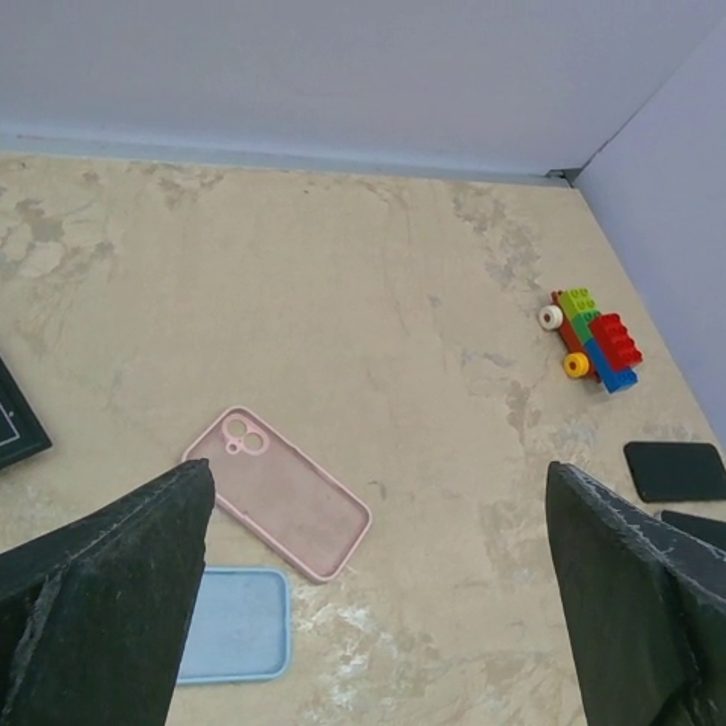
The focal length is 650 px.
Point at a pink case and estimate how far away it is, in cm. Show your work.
Location: (282, 495)
Edge pixels: (204, 432), (352, 553)
Apparent span = sqrt((352 - 204)**2 + (553 - 432)**2) = 191 px
Actual span ~ 15.4 cm
Distance = focal length * actual span / apparent span = 650 * 15.4 / 191 = 52.4 cm
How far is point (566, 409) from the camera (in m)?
0.717
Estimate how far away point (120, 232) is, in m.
0.577
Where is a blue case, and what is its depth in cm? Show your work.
Location: (241, 623)
Edge pixels: (234, 567), (234, 681)
Apparent span = 681 - 567 = 114 px
Actual span ~ 7.6 cm
Distance = focal length * actual span / apparent span = 650 * 7.6 / 114 = 43.3 cm
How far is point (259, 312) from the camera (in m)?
0.601
